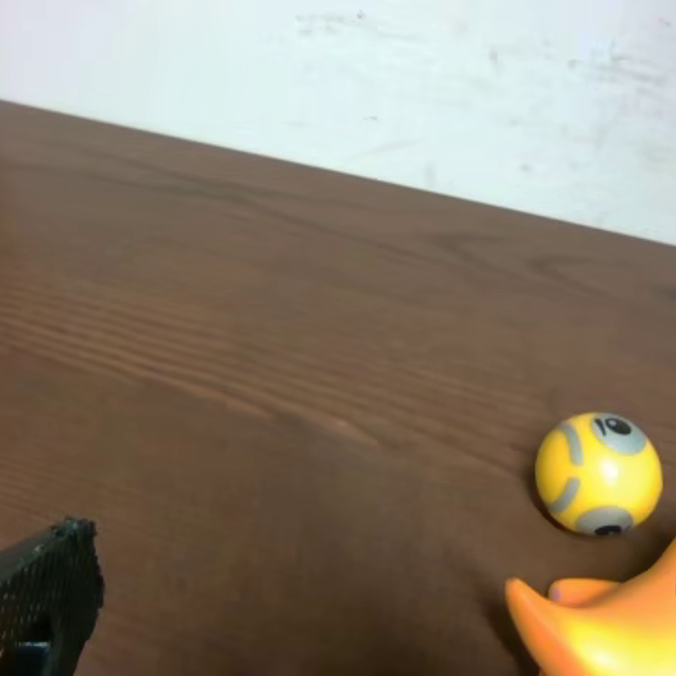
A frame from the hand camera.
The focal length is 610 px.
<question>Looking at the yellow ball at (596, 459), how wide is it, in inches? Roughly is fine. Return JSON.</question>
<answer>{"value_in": 2}</answer>
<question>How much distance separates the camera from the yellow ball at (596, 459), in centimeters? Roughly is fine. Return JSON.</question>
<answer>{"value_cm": 27}</answer>
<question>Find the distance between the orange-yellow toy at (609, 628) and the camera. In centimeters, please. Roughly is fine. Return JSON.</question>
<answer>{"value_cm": 20}</answer>
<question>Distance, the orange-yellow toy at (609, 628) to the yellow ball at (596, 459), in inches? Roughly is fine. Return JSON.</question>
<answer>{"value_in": 3}</answer>
